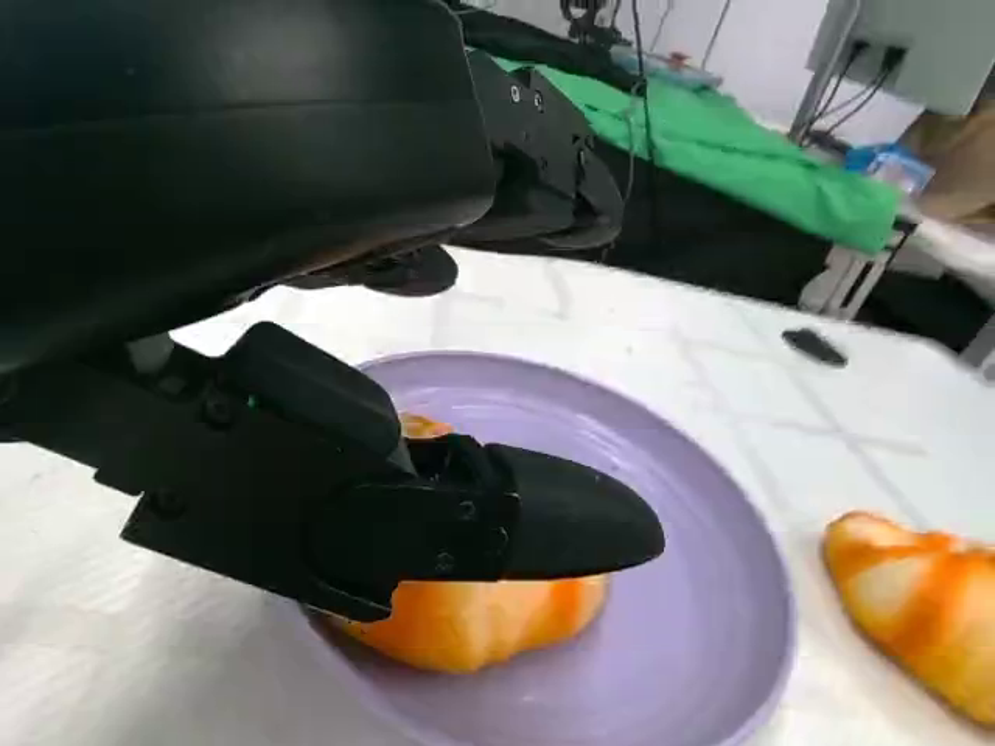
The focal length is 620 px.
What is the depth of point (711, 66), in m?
1.844
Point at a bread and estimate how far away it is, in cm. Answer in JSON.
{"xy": [468, 614], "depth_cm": 17.4}
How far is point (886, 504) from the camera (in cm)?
34.2
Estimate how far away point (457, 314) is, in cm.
40.2
